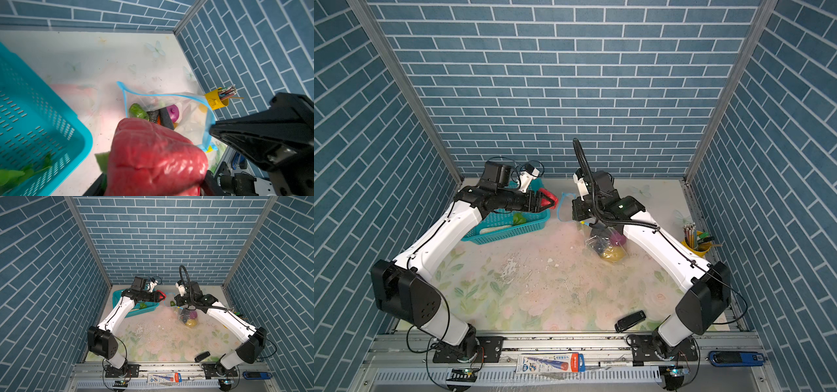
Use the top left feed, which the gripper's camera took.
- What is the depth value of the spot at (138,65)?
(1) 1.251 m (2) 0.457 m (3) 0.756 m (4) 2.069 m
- 2
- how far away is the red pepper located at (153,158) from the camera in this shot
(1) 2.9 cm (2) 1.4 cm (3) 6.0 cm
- 3
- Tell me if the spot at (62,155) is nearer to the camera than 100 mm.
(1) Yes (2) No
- 2
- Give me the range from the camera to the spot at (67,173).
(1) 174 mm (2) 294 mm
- 1
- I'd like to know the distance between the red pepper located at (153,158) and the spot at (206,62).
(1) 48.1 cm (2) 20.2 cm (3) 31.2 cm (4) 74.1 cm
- 4
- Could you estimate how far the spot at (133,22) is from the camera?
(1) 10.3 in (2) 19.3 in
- 2
